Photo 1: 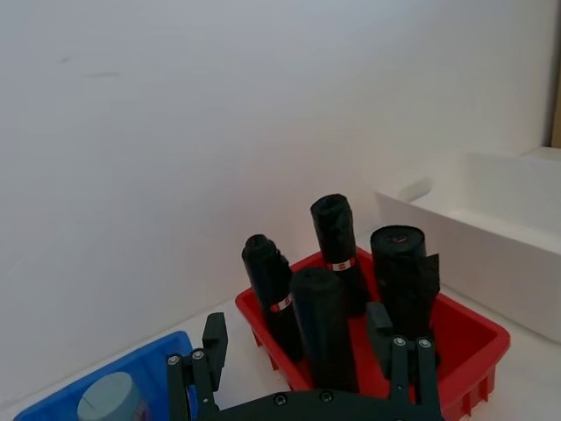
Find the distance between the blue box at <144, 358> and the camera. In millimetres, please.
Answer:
366
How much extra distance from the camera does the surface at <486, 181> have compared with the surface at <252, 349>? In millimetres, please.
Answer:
111
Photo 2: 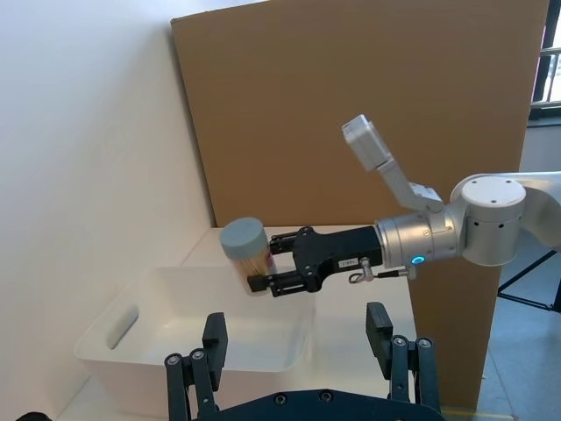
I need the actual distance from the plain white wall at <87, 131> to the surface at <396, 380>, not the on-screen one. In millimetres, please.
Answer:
567
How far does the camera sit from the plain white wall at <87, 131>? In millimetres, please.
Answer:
542
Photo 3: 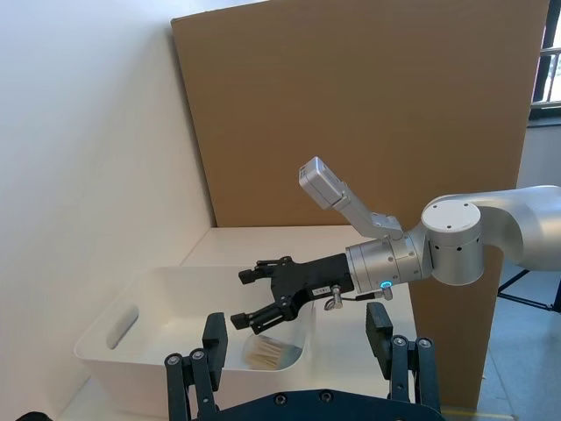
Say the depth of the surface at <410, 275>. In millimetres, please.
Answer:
374
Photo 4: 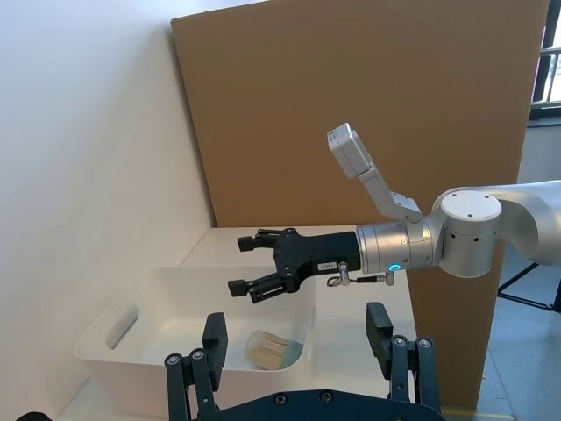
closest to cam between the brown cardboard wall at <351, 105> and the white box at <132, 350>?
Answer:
white box
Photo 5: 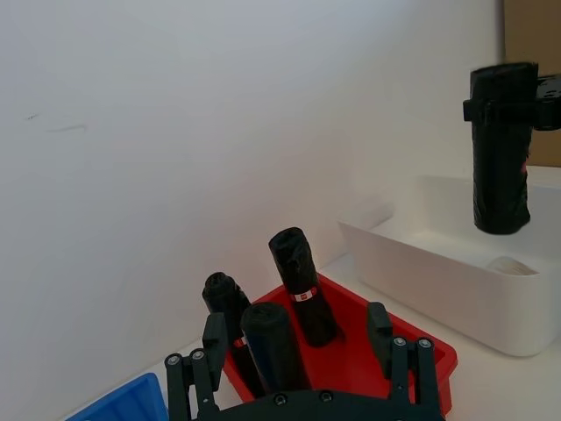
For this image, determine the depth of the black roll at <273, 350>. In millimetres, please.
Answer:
265
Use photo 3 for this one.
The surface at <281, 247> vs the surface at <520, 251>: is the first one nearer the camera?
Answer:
No
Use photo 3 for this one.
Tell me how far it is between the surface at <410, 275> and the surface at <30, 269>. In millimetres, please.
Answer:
470
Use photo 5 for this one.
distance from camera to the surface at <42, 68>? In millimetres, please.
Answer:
383
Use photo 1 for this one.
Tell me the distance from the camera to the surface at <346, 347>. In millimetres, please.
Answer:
275
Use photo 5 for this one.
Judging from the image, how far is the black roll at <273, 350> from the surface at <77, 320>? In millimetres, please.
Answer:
313
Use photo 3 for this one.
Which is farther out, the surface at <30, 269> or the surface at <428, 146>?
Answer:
surface at <428, 146>
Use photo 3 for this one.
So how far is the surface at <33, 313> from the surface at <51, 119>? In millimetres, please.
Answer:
263
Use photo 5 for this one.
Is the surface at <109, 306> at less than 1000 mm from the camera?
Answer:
Yes
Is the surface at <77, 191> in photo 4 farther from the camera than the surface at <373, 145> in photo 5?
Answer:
No
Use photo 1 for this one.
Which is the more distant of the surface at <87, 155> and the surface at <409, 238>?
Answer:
surface at <87, 155>
